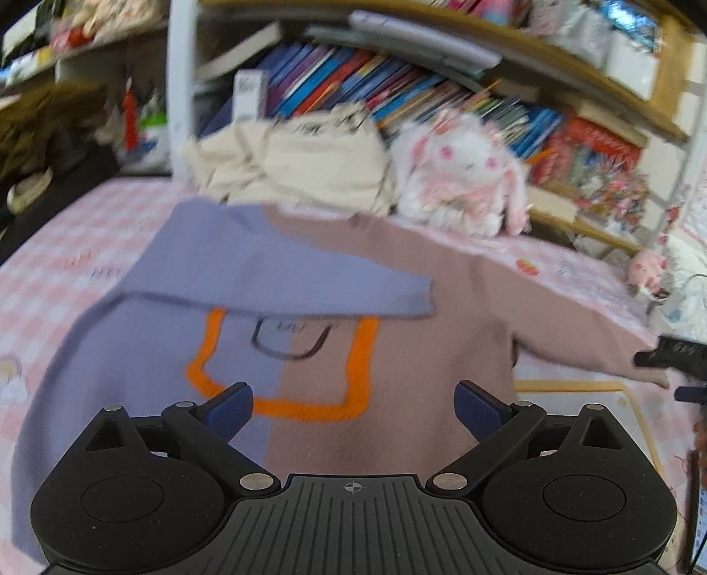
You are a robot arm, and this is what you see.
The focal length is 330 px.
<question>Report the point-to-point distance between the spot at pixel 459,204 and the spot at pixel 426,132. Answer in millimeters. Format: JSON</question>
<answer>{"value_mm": 111}</answer>
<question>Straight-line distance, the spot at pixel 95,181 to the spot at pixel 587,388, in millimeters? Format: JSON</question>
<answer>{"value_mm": 809}</answer>
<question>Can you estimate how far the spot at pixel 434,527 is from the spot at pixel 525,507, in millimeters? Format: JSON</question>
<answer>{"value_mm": 18}</answer>
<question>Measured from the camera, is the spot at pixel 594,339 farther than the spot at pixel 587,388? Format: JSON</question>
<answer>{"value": true}</answer>
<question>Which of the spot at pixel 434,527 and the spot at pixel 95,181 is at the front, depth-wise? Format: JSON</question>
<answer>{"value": "spot at pixel 434,527"}</answer>
